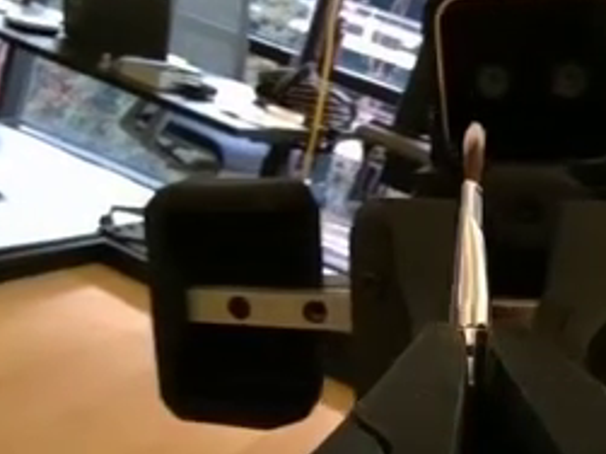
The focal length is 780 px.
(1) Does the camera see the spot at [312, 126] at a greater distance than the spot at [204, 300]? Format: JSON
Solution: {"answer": true}
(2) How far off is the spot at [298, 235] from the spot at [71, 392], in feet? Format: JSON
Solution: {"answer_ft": 1.1}
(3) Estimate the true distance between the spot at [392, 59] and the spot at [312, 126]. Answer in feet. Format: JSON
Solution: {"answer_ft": 3.7}
